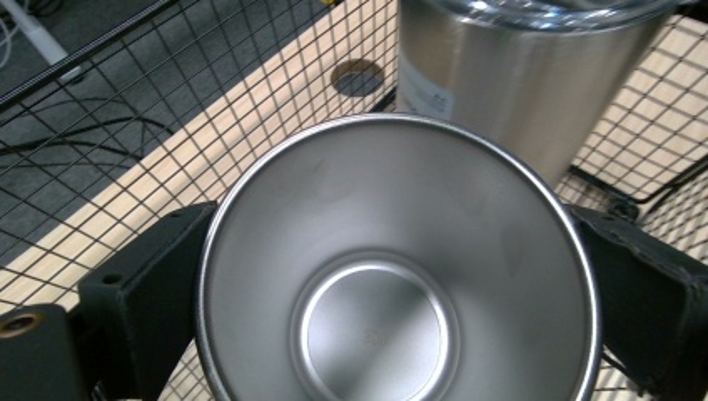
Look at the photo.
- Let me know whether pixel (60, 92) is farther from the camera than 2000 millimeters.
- Nope
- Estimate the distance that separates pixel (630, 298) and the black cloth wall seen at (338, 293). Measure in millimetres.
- This image doesn't seem to have a black cloth wall in it.
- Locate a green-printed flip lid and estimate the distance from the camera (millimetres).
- I'd need a view that shows the green-printed flip lid, and this one doesn't.
